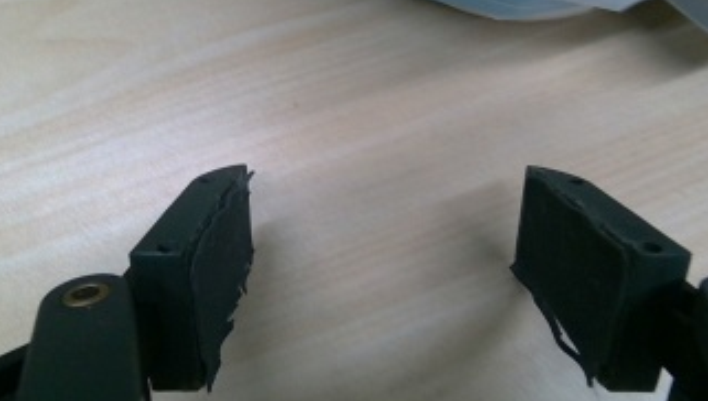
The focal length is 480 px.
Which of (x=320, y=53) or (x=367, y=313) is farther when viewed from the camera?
(x=320, y=53)

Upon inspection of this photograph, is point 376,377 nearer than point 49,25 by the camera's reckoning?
Yes

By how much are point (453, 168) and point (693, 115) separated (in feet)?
0.229

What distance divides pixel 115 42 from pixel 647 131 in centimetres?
14.4

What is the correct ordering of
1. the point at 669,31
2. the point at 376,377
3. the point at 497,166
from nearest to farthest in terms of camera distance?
the point at 376,377, the point at 497,166, the point at 669,31

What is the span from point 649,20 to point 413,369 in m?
0.125

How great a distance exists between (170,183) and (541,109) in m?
0.096

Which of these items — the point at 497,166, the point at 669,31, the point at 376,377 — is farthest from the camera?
the point at 669,31

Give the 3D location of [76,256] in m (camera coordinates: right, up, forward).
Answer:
(-0.060, -0.012, 0.102)

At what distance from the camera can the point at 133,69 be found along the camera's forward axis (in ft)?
0.404

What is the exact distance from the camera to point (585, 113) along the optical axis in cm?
12.7

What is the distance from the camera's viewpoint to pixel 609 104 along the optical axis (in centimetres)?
12.8

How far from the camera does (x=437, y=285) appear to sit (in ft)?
0.345

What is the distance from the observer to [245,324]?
0.099m

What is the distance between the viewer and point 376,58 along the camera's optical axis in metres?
0.130

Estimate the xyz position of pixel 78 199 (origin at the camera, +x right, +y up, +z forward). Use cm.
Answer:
(-6.3, 0.0, 10.7)

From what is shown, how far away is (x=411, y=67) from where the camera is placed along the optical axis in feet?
0.424

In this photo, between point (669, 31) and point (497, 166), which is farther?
point (669, 31)

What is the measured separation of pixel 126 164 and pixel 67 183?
14 millimetres

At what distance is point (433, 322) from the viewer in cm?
10.2

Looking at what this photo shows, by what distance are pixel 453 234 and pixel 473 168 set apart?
0.018 m

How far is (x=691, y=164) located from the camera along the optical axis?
4.82 inches

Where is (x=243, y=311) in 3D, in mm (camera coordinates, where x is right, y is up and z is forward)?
(-23, -23, 100)
